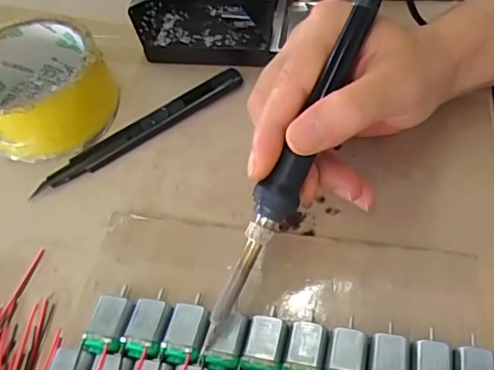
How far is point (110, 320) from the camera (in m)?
0.248
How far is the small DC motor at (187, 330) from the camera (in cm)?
25.3
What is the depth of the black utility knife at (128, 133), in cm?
33.4
